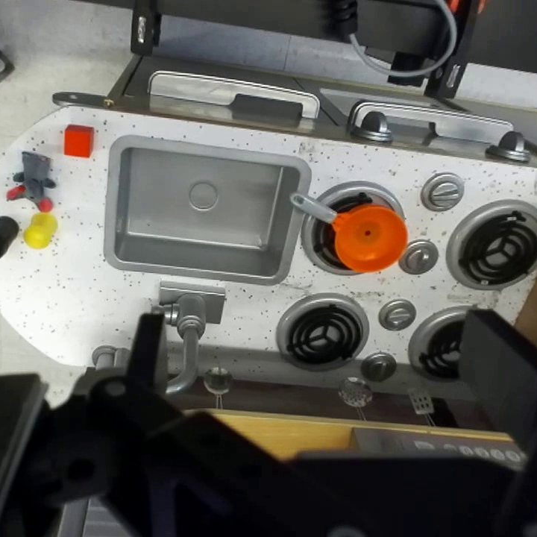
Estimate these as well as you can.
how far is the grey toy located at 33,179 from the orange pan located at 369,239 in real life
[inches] 16.9
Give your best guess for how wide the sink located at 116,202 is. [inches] 10.0
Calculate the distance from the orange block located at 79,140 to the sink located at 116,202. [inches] 3.8
